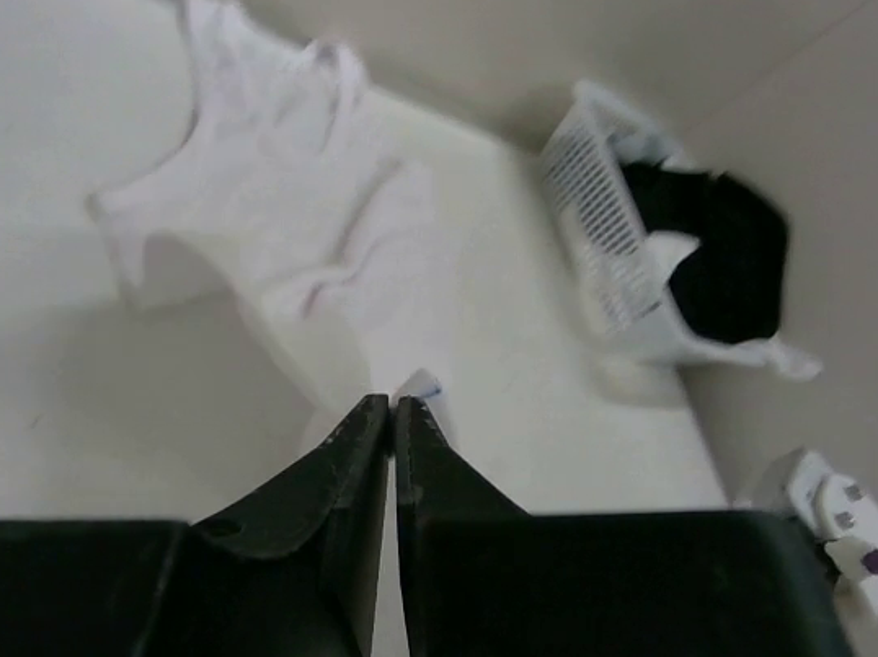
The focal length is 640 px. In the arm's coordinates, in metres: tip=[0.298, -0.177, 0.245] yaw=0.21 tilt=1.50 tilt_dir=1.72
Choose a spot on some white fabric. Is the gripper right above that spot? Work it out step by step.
White fabric: at (286, 188)
Spot straight below the gripper: (99, 594)
Offset right in the image ≈ 0.058 m
Offset up in the image ≈ 0.314 m
Image right, in the arm's axes = (cos(yaw), sin(yaw)) = (cos(0.21), sin(0.21)) = (0.978, 0.208)
Image up, in the arm's axes = (-sin(yaw), cos(yaw)) = (-0.208, 0.978)
Move = offset right × image right + offset up × image up = 0.058 × (0.978, 0.208) + 0.314 × (-0.208, 0.978) = (-0.009, 0.319) m
Goal = tip + move = (0.298, -0.177) + (-0.009, 0.319) = (0.289, 0.142) m
Distance to move = √((-0.009)² + 0.319²) = 0.319 m
Lined up (within 0.02 m)? 0.319 ≥ 0.02, so no
